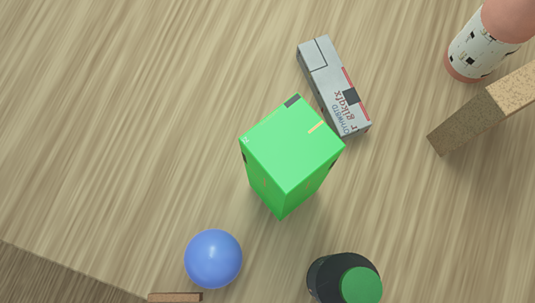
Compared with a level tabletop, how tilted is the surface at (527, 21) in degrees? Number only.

63

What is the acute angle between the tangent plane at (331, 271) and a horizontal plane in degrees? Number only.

68

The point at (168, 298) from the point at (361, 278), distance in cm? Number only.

22.5

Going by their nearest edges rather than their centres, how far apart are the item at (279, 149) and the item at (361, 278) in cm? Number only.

5.8

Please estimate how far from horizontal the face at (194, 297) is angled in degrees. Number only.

2

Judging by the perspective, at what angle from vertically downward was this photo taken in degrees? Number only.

14

